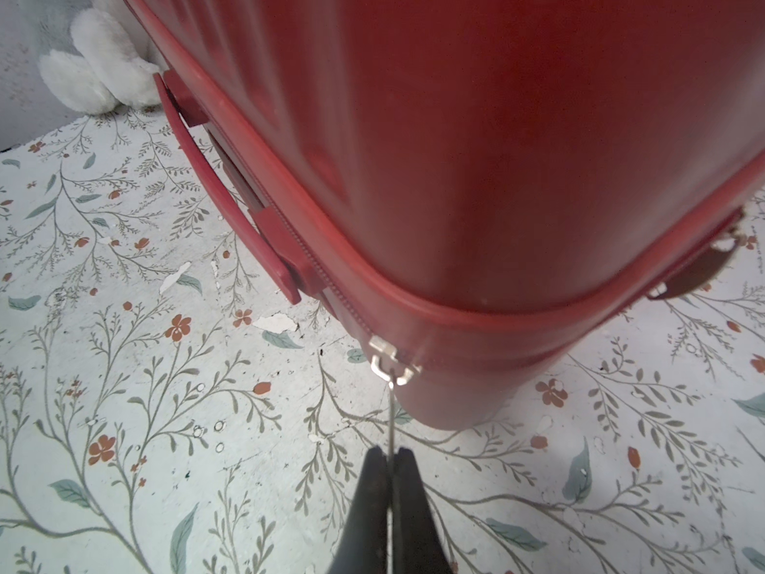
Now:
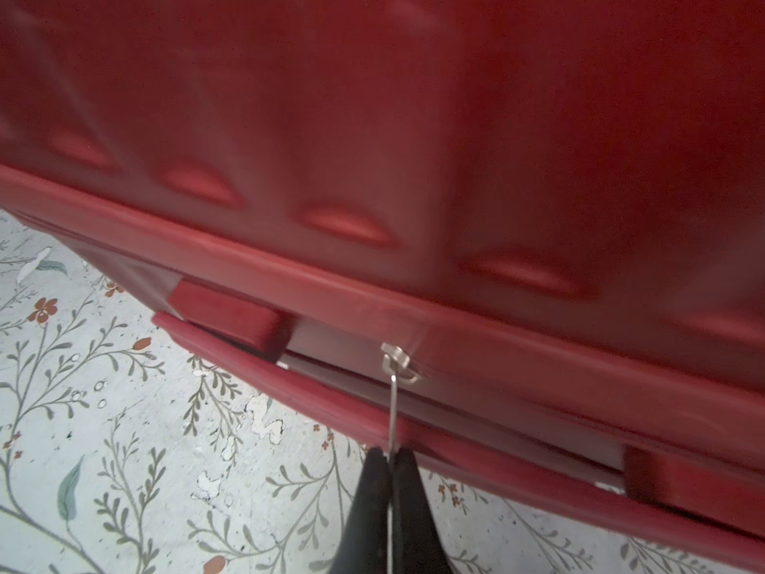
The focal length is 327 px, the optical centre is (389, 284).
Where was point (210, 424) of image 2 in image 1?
[322, 506]
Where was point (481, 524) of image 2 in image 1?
out of view
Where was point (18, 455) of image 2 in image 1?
[142, 482]
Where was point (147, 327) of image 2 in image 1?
[268, 369]
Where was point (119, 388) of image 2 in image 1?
[236, 434]
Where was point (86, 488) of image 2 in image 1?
[197, 544]
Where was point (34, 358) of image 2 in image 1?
[165, 378]
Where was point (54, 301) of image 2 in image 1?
[188, 321]
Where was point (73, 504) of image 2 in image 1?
[183, 558]
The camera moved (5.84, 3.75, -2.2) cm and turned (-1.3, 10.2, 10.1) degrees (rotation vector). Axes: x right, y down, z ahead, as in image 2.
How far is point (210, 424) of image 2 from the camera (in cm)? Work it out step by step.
In image 1: (322, 506)
Lens distortion: small, but non-square pixels can throw off triangulation
Depth ≈ 19.2 cm
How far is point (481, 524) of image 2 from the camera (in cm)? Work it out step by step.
In image 1: out of view, so can't triangulate
Depth ≈ 16.7 cm
